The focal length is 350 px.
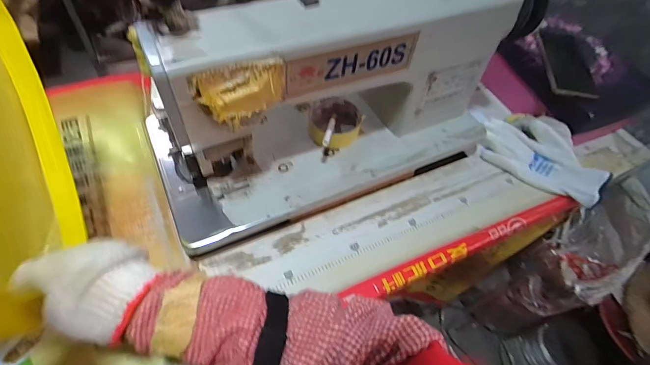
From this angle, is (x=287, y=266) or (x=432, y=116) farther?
(x=432, y=116)

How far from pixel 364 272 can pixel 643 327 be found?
27.52 inches

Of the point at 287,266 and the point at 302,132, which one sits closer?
the point at 287,266

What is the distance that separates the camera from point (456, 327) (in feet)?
3.839

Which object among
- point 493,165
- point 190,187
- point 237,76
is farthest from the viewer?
point 493,165

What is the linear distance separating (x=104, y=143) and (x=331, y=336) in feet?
1.490

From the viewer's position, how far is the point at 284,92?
37.8cm

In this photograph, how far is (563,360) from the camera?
126.6 centimetres

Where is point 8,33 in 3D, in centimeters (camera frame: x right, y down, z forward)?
(-27.0, -12.7, 29.7)

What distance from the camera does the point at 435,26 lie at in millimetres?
412

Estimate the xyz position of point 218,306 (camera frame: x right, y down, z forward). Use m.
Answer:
(-0.088, 0.103, 0.288)

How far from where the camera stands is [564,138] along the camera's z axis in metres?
0.605

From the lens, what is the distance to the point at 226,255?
46.9cm

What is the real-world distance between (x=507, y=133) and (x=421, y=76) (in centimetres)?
22.4

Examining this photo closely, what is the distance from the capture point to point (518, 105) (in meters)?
0.689

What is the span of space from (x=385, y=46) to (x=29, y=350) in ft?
1.647

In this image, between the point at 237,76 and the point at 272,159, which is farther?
the point at 272,159

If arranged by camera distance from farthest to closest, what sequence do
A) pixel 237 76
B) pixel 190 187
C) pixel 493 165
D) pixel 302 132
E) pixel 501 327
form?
pixel 501 327, pixel 493 165, pixel 302 132, pixel 190 187, pixel 237 76

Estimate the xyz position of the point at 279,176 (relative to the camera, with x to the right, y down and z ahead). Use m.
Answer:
(-0.065, -0.008, 0.495)

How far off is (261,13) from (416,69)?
210mm

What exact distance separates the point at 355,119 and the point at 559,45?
0.477 meters

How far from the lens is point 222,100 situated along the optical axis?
339 mm

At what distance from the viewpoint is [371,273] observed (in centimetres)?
48.5
